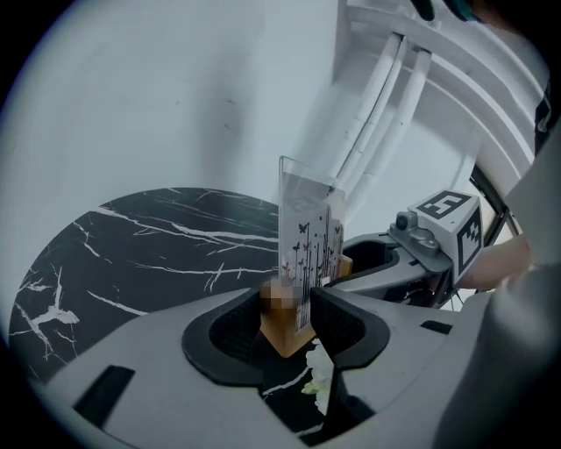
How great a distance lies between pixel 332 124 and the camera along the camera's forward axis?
0.685 meters

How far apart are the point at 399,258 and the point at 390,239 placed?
1.66 inches

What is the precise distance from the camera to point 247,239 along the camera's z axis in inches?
10.98

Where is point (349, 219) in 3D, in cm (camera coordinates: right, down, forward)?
(35.3, -2.6, 65.4)

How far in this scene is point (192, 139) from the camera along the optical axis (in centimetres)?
28.6

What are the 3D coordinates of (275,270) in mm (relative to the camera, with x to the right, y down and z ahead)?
(-12, 85, 238)

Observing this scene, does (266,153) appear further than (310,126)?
No

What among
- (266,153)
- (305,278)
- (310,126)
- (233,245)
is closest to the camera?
(305,278)

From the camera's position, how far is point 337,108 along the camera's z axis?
0.643m

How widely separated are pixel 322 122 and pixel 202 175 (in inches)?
30.53

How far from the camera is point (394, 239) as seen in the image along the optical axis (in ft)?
0.472

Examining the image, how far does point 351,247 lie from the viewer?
0.538 feet

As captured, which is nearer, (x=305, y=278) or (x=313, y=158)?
(x=305, y=278)

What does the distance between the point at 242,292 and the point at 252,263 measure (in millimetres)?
151

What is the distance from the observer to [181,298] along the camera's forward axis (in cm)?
12.8

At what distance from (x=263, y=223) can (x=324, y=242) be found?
278mm

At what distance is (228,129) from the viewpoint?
355mm

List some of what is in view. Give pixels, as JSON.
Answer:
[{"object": "round black marble table", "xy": [131, 254]}]
